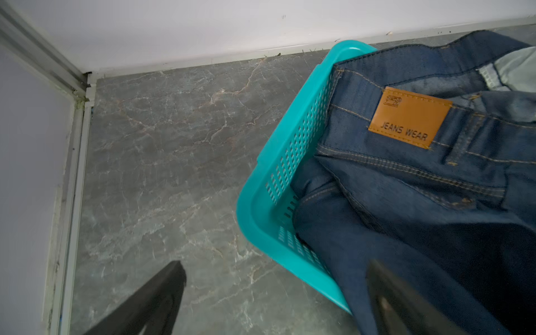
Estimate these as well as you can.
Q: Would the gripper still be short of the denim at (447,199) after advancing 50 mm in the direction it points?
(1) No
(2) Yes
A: (2) Yes
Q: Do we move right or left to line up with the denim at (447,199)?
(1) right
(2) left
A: (1) right
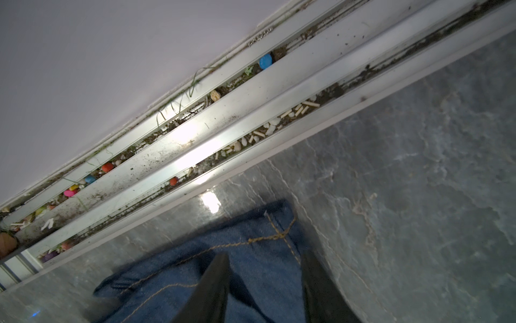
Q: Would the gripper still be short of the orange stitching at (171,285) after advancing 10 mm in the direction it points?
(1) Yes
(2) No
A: (1) Yes
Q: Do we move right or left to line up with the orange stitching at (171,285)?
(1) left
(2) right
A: (1) left
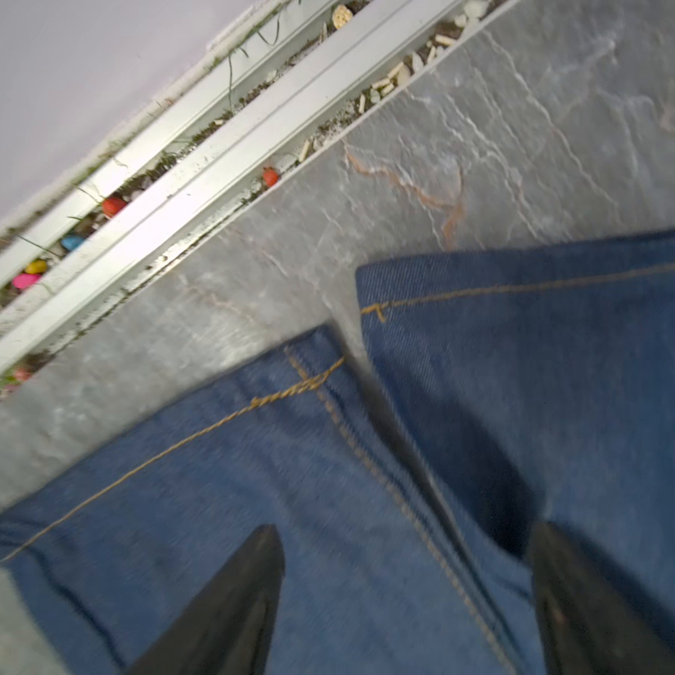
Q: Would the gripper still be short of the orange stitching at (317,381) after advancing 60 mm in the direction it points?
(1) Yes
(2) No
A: (2) No
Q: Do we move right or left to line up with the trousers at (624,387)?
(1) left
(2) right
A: (2) right
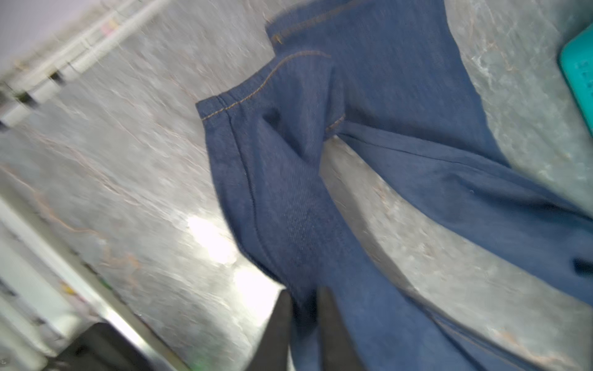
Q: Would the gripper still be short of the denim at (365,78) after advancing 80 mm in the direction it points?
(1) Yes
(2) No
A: (1) Yes
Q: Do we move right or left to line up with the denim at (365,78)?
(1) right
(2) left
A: (1) right
